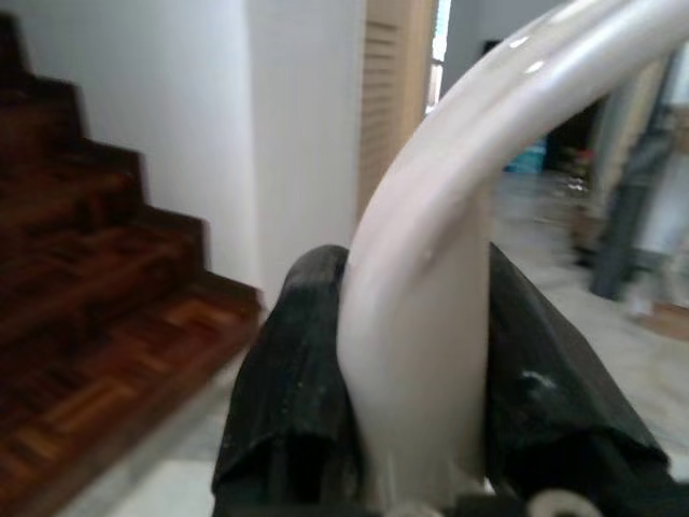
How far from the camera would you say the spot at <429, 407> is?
~6 centimeters.
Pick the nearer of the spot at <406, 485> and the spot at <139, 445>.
The spot at <406, 485>.
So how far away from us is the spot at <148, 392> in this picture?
~89 centimeters.
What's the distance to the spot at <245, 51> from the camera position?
~93 centimeters.
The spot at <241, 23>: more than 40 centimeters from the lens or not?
Yep.
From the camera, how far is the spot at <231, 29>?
~92 centimeters.
